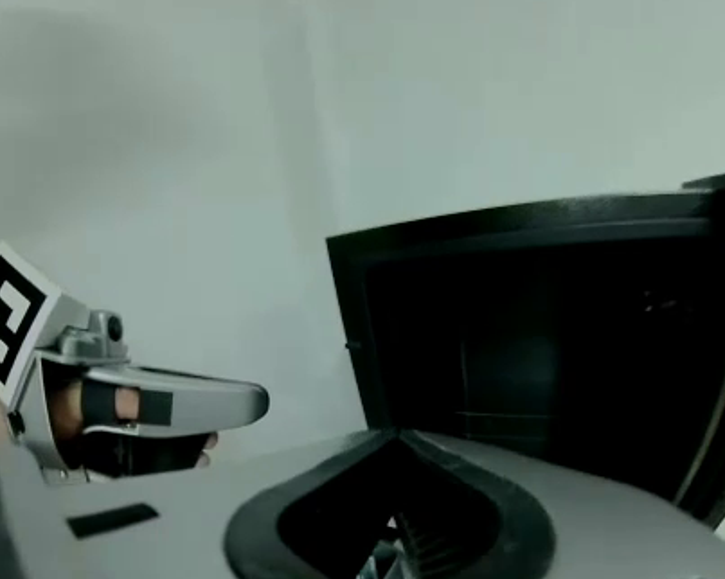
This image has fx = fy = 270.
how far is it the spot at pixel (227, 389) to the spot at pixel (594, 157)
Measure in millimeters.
Straight line: 610 mm.
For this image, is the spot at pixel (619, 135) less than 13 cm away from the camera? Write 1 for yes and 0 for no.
0
